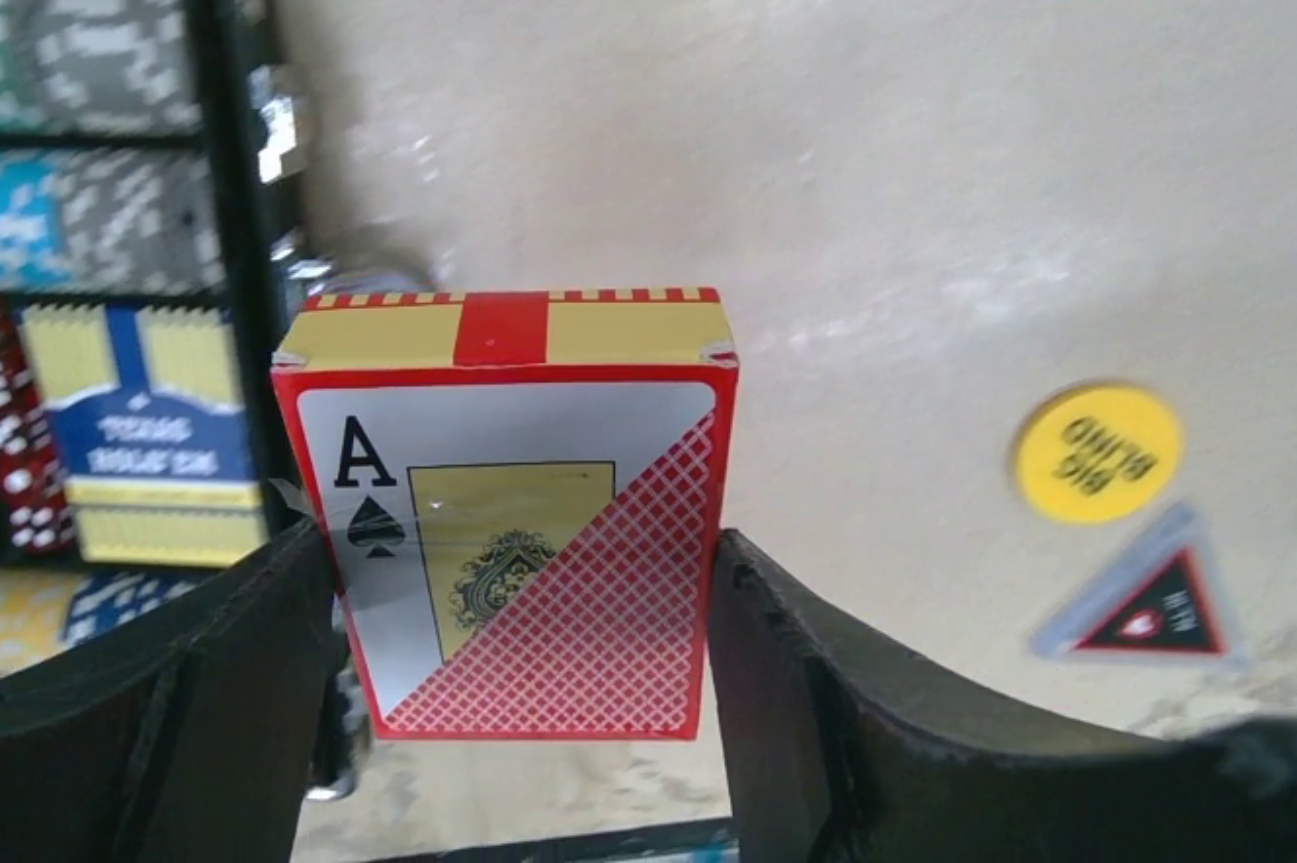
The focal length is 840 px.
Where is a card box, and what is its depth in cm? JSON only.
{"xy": [506, 418], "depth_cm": 11.9}
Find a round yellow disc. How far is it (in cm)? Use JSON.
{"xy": [1100, 442], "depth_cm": 26.8}
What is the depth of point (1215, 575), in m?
0.291
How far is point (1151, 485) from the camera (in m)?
0.273
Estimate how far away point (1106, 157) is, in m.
0.238
